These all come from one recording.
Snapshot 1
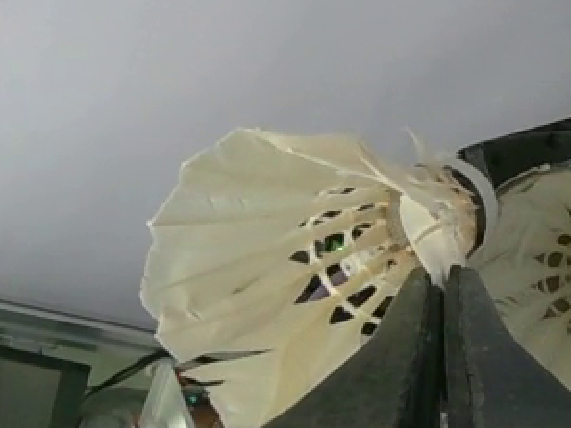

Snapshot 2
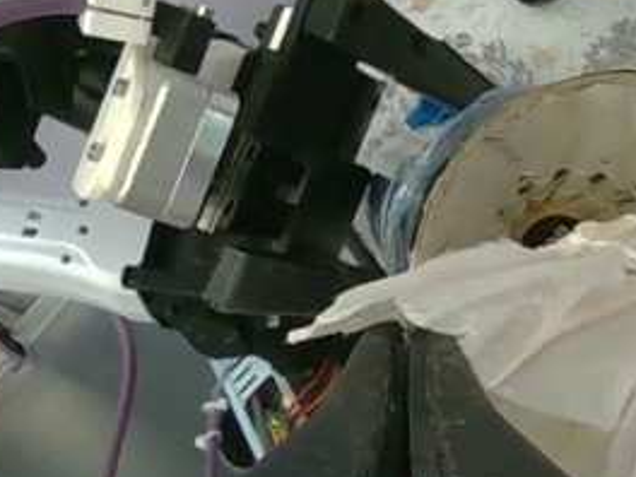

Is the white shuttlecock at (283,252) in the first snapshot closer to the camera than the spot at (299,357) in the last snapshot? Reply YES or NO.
YES.
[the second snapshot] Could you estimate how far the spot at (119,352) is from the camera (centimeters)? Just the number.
82.4
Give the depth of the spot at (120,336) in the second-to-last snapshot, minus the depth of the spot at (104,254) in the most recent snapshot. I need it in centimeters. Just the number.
36.9
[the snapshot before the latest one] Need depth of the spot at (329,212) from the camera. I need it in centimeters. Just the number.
18.9
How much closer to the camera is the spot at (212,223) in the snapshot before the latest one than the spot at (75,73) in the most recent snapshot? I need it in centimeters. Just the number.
19.3
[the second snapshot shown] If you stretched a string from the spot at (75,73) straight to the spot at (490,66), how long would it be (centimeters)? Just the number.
36.0
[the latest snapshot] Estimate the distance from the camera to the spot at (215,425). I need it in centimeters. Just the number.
70.6
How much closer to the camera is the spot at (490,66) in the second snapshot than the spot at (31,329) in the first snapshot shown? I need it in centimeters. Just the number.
24.0
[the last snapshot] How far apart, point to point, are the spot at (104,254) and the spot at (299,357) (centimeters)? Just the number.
14.3
